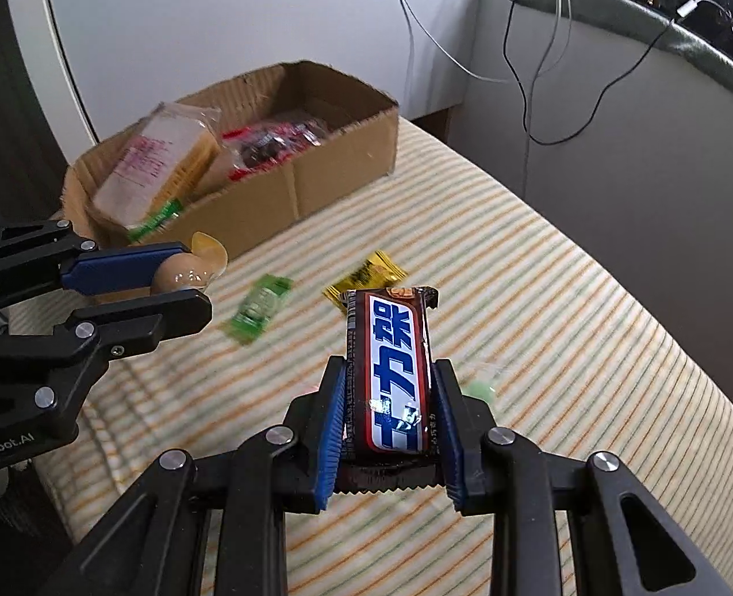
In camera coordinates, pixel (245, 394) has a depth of seven inches.
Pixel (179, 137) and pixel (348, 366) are nine inches apart.
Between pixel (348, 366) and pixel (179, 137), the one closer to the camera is pixel (348, 366).
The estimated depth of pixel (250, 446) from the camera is three inches.
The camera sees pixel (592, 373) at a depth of seven inches.
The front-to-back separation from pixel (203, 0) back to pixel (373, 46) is seven inches.
